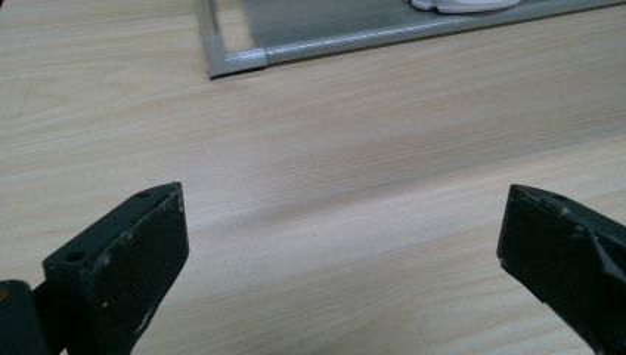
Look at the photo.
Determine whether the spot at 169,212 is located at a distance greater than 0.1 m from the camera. No
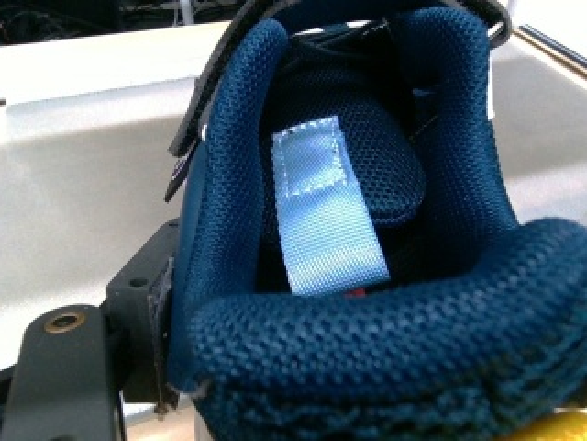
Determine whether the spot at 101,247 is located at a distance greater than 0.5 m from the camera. No
